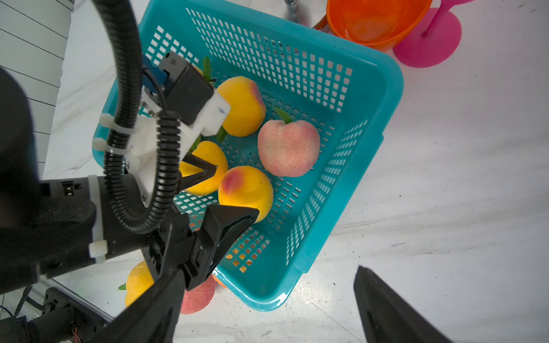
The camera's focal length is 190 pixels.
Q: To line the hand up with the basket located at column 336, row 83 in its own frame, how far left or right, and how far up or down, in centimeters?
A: Move the gripper 7.6cm to the right and 7.3cm up.
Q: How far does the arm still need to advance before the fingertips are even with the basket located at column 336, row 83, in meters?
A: Approx. 0.178m.
